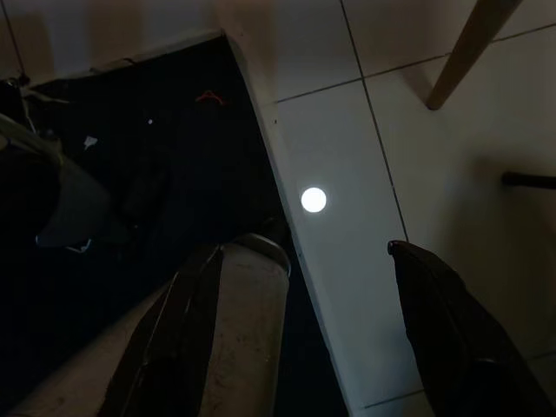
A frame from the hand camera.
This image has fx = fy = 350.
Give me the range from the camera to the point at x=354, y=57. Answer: Approx. 26 inches.
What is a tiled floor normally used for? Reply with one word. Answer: Walking
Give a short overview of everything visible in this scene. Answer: The view looks down at a dimly lit, pale tiled floor with dark gripper fingers at the bottom. A bright white round spot stands out near the middle, and a very dark area with a few small bits on it fills the left side. A wooden leg and the end of a dark rod-like object show at the right.
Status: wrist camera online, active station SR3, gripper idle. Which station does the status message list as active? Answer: Station SR3
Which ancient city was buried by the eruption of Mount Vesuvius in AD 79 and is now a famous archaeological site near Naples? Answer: Pompeii
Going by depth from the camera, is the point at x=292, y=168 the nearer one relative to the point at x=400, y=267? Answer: No.
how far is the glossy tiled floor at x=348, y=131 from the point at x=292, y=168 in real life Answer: Approx. 5 inches.
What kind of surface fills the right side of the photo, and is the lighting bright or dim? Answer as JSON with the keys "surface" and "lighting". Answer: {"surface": "tiled floor", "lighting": "dim"}
